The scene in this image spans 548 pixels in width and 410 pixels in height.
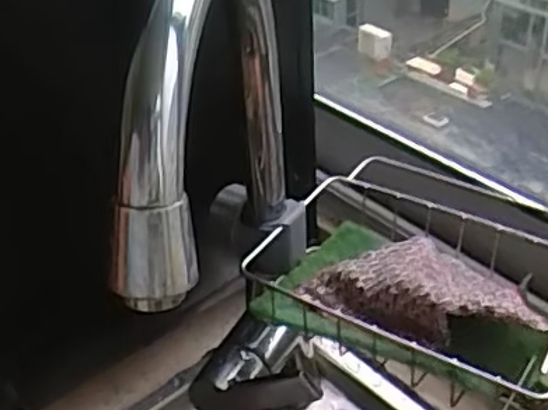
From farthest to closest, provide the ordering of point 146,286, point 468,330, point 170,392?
point 170,392
point 468,330
point 146,286

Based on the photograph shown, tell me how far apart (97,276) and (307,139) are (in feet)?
0.685

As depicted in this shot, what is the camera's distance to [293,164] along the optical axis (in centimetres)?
58.3

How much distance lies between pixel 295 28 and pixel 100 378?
29.5 cm

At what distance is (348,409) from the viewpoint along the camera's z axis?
566 millimetres

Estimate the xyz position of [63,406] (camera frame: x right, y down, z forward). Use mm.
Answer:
(-153, 147, 566)

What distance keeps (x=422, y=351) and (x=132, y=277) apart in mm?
175

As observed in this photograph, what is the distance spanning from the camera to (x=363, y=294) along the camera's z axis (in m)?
0.441

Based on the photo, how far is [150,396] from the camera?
0.562 m

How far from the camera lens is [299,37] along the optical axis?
1.772ft

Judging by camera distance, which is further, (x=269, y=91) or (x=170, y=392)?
(x=170, y=392)

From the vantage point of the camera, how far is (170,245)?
269 mm

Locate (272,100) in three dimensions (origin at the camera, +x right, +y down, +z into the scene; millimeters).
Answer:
(-1, -56, 417)

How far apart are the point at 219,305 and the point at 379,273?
20.4 centimetres

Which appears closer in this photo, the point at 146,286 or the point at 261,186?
the point at 146,286

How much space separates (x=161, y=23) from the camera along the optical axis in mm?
273

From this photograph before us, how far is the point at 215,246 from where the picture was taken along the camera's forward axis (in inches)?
24.91

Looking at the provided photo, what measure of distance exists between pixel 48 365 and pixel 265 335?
19.8 centimetres

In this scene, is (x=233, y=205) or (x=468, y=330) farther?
(x=233, y=205)

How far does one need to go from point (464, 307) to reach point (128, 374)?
29.6 cm

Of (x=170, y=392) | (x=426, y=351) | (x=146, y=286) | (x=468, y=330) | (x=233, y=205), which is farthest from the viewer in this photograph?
(x=170, y=392)

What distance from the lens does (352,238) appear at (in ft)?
1.657

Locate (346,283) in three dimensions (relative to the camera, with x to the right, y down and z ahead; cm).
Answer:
(4.2, 4.5, 44.8)
